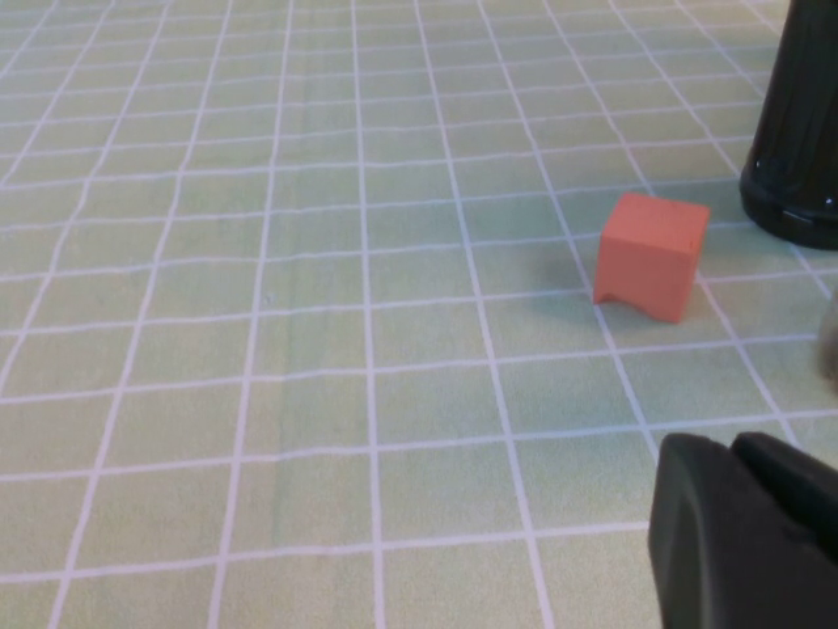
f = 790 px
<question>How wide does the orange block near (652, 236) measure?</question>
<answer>I'd estimate 37 millimeters.</answer>
